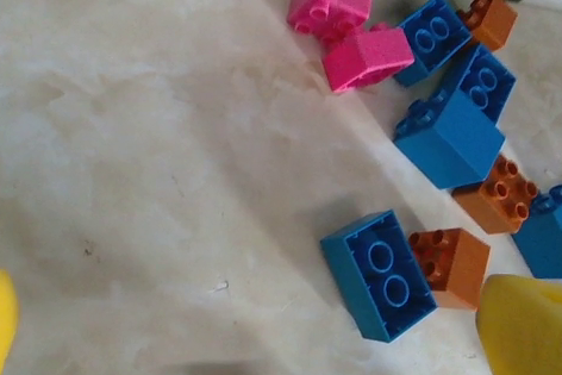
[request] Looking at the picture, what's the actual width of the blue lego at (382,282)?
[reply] Approximately 1.5 in.
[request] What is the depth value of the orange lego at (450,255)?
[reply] I'd say 8.3 in.
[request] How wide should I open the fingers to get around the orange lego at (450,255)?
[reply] 1.1 in, roughly.
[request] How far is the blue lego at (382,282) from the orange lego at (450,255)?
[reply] Around 1.4 in, point to point.
